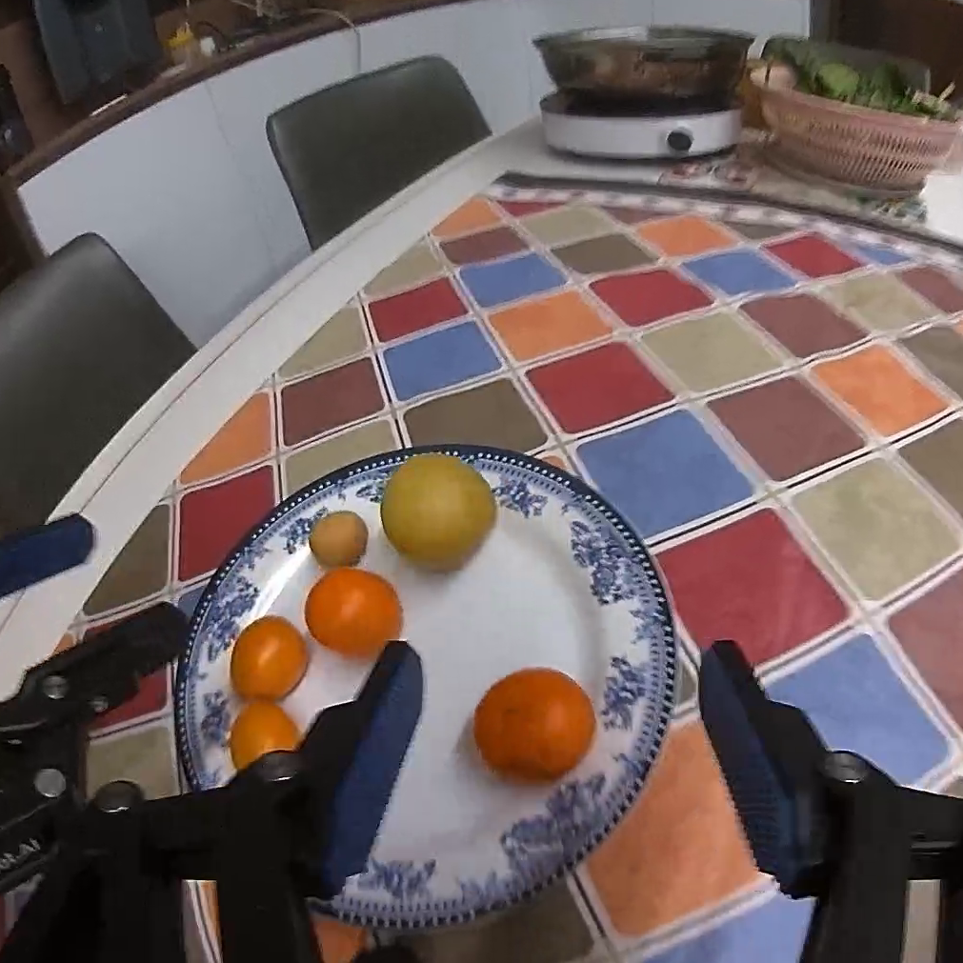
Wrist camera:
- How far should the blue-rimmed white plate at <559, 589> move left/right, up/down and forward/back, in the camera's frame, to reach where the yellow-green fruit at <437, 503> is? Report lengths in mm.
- left by 50 mm / up by 36 mm / back by 8 mm
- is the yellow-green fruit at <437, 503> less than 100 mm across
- yes
